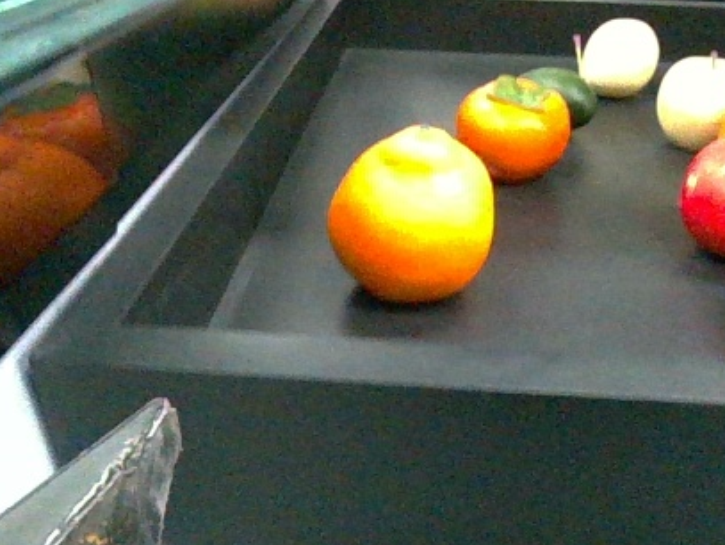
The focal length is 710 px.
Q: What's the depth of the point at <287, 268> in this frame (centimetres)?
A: 40.9 centimeters
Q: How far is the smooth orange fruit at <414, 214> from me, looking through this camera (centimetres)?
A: 35.3 centimeters
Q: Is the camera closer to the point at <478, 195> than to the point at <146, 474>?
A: no
